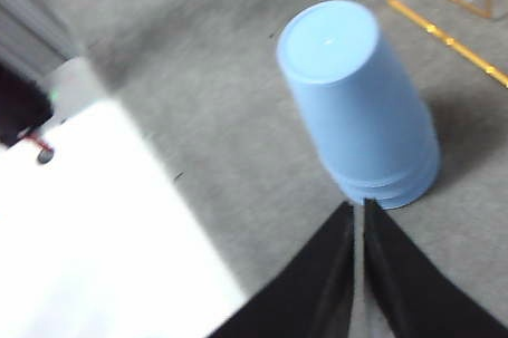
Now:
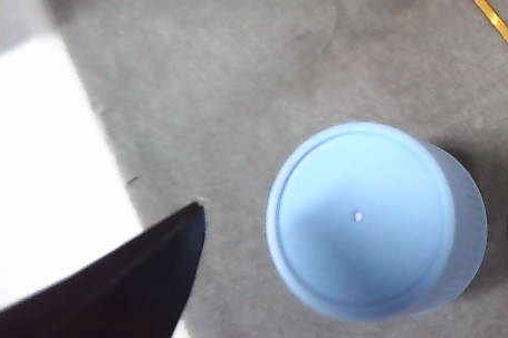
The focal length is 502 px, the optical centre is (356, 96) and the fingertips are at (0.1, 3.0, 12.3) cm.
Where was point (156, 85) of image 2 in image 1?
[191, 112]
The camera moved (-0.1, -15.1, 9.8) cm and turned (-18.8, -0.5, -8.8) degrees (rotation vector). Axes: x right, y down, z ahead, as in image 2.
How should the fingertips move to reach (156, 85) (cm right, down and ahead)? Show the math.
In image 1: (191, 112)
Lens distortion: small
Without the rotation = (191, 112) rotated by (18.8, 0.5, 8.8) degrees = (200, -84)
Disparity in y = -84 - 85 = -169 px
Pixels from centre = -84 - 96 = -180 px
Depth = (focal length · move down - pixels from centre · move ahead) / disparity = (502 · (-15.1) - (-180) · 9.8) / (-169) = (-7580.2 - (-1764)) / (-169) = -5816.2 / (-169) = 34.4 cm
Right of the camera = (x - centre x) · depth / focal length = (156 - 356) · 34.4 / 502 = -13.7 cm
Down from the camera = (y - centre y) · depth / focal length = (85 - 96) · 34.4 / 502 = -0.8 cm
Offset = (right, down, depth) - fingertips = (-13.7, -0.8, 34.4) - (0.1, 3.0, 12.3) = (-13.8, -3.8, 22.1) cm
Between the fingers? no
